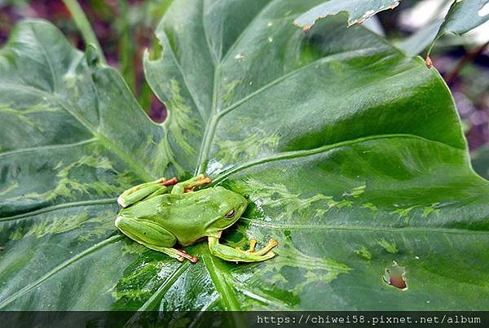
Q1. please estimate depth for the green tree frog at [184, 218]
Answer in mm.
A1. 268 millimeters

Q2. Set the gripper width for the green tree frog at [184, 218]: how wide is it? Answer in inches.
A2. 1.2 inches

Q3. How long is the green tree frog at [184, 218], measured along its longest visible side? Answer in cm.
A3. 6.2 centimeters

